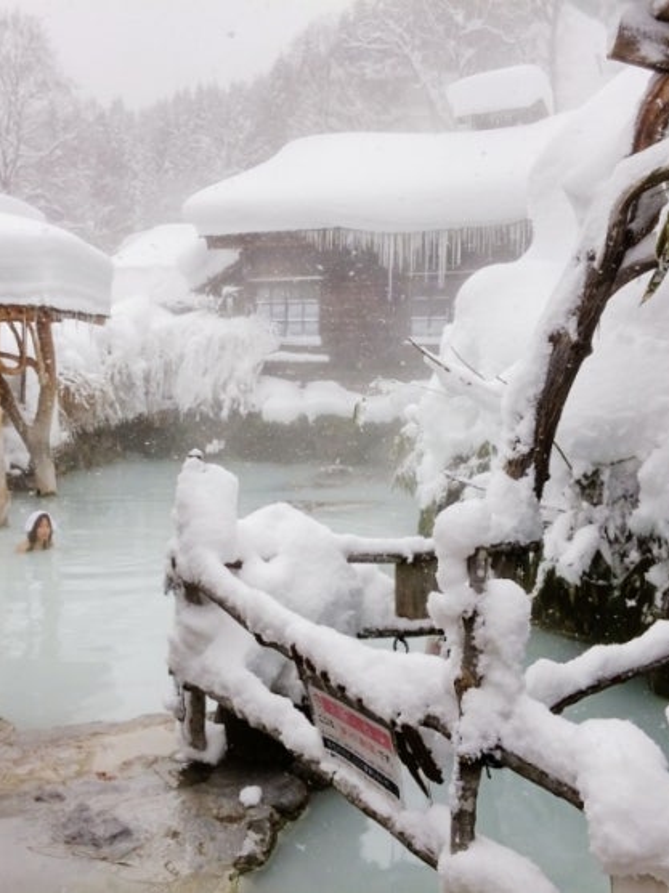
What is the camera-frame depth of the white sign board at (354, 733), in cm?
228.9
